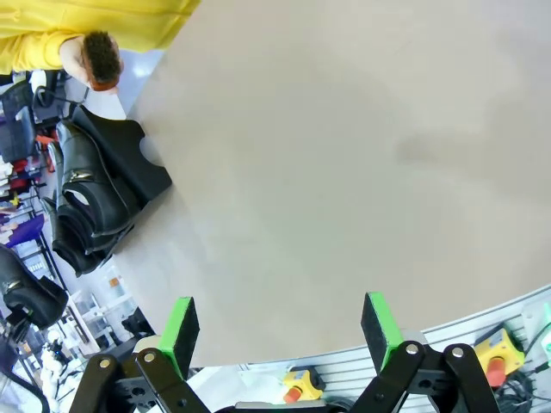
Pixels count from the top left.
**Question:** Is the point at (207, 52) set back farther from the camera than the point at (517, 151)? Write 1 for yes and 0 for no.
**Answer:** 1

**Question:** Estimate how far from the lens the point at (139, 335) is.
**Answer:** about 2967mm

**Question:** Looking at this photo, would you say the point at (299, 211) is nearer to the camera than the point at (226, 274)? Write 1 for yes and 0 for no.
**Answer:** 1

